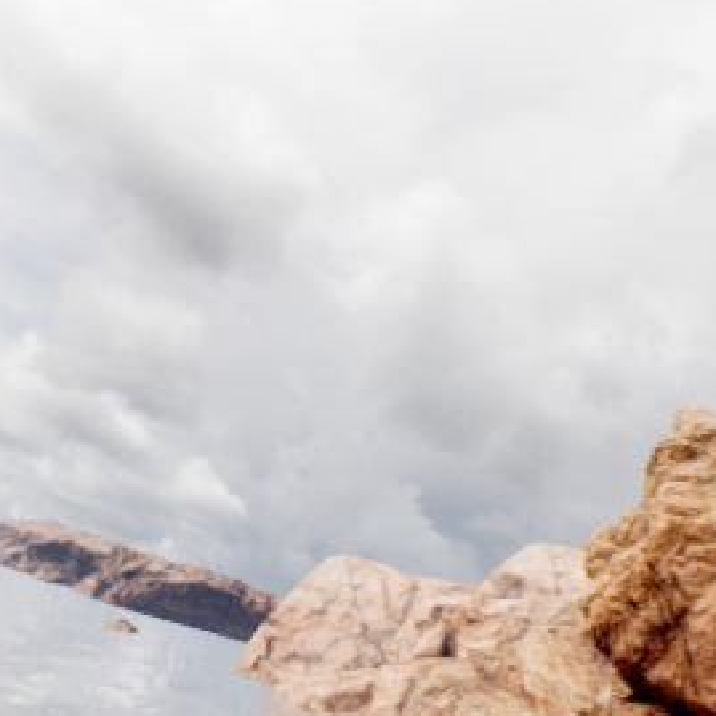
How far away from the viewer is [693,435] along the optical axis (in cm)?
7108

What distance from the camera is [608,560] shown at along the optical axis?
63.9m

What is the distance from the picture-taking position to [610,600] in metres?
60.1

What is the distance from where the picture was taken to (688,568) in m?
56.5

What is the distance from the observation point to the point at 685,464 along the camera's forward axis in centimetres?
7013

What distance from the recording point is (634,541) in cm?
6328

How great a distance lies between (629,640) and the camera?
191 feet
